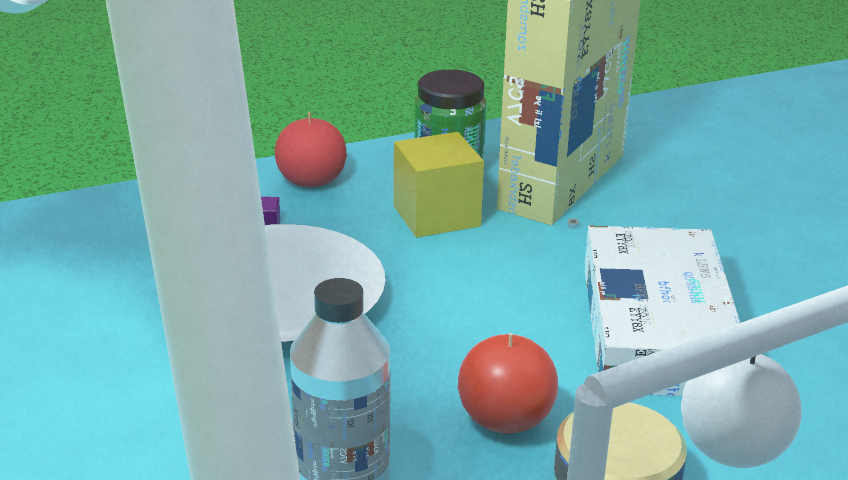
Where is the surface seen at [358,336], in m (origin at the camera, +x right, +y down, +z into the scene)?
(-0.040, 0.059, 0.757)

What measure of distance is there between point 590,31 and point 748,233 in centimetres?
23.3

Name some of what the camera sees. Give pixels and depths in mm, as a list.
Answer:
- box [438, 184]: 1076 mm

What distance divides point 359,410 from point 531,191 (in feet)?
1.31

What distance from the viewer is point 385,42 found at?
352.4 cm

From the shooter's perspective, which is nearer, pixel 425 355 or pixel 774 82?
pixel 425 355

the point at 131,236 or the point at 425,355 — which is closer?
the point at 425,355

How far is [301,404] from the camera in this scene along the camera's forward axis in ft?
2.54

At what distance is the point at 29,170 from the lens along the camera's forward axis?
2.83m

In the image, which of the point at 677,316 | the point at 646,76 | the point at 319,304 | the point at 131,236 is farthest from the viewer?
the point at 646,76

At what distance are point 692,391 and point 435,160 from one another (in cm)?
64.9

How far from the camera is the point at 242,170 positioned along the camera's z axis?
430mm

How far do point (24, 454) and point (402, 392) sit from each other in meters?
0.27

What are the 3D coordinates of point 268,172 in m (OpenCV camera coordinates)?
(-0.150, -0.065, 1.198)

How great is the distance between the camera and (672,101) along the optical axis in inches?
53.32

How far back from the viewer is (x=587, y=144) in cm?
114.0

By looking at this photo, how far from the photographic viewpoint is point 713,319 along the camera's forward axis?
92.0 cm

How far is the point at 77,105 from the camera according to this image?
3131mm
